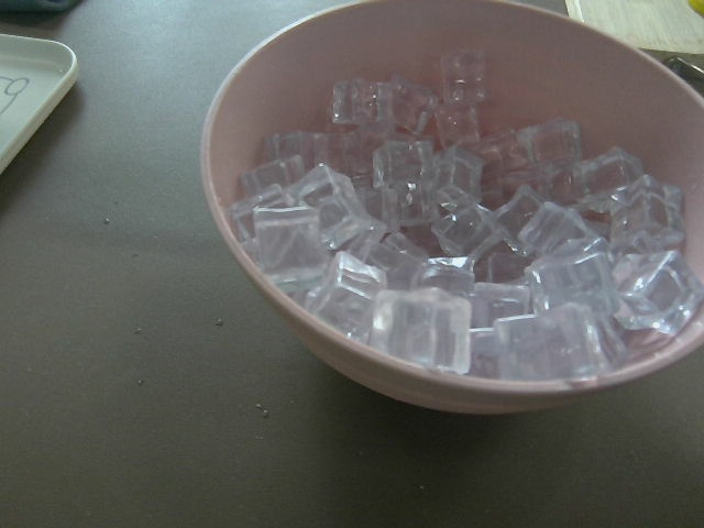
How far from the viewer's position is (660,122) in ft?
0.72

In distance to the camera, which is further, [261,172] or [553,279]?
[261,172]

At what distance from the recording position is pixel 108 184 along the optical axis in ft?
0.98

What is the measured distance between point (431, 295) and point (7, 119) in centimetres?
31.4

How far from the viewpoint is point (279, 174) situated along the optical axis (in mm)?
203

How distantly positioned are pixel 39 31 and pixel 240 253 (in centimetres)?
35.7

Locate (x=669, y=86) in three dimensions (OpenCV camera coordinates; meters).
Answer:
(0.133, -0.076, 0.214)

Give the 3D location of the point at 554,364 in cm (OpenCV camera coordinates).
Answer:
(6.0, 2.9, 15.1)

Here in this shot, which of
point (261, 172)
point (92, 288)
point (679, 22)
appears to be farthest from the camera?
point (679, 22)

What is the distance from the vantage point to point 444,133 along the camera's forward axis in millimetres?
262

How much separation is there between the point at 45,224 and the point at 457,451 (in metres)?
0.24

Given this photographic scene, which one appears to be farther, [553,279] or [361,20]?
[361,20]

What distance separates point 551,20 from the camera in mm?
239

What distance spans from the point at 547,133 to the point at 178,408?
0.709 ft

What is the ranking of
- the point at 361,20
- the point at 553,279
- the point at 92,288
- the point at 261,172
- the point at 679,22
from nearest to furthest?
the point at 553,279, the point at 261,172, the point at 361,20, the point at 92,288, the point at 679,22

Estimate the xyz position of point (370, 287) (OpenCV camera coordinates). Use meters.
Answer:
(0.006, 0.007, 0.166)

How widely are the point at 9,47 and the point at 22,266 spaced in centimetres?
19.6

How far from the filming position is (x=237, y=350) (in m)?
0.24

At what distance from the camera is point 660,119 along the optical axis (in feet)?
0.72

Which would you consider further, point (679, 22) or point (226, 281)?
point (679, 22)

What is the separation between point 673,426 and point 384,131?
7.50 inches

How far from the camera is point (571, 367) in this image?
0.15 meters

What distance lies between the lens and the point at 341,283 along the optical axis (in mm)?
162
